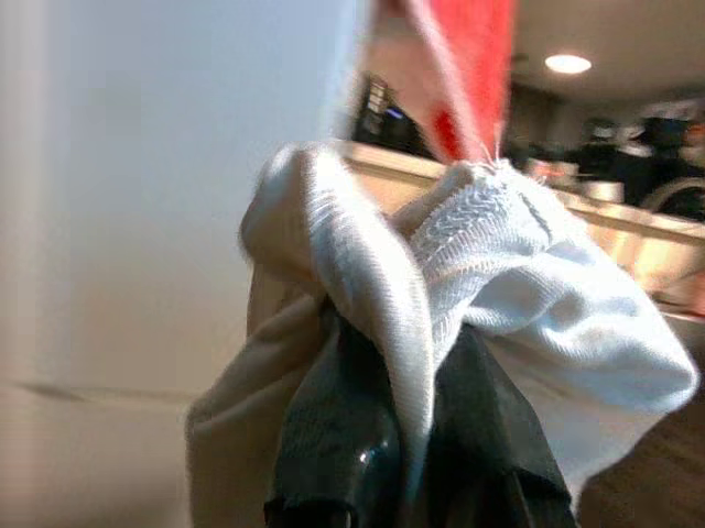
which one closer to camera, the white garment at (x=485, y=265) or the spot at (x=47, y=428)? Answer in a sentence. That's the white garment at (x=485, y=265).
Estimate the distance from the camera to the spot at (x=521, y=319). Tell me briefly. 80 mm, roughly.
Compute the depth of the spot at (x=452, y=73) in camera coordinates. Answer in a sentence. It's 310 mm away.
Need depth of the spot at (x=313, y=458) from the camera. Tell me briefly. About 55 mm from the camera.
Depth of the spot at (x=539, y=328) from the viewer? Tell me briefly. Somewhere near 84 mm.
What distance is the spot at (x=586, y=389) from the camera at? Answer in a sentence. Its depth is about 96 mm.
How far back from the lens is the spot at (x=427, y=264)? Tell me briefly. 71 mm.
